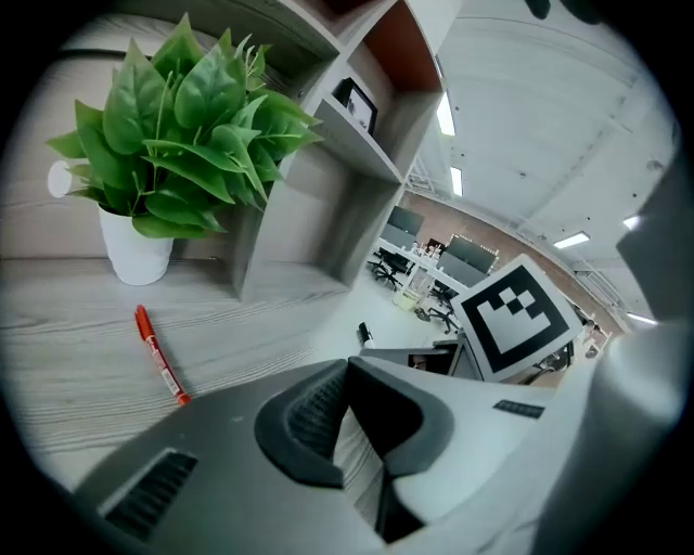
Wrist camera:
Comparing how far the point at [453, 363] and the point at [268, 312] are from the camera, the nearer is the point at [453, 363].
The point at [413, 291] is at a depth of 93.9 in.
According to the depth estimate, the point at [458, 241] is 75.4 in from the camera.
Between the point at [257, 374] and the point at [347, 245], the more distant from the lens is the point at [347, 245].
